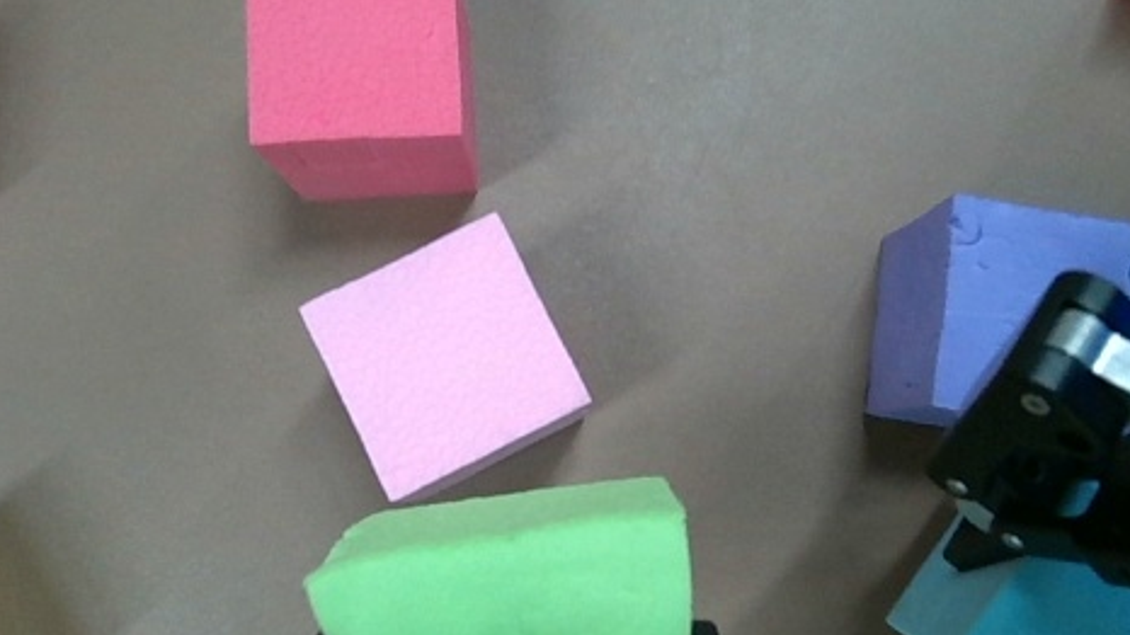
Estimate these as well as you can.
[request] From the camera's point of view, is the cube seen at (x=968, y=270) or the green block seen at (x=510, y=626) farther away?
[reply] The cube.
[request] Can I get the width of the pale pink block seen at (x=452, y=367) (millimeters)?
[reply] 59 millimeters.
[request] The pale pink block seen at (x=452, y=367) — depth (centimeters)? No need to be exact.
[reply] 25 centimeters.
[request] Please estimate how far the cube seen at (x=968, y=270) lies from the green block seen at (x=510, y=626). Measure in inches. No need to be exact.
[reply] 7 inches.
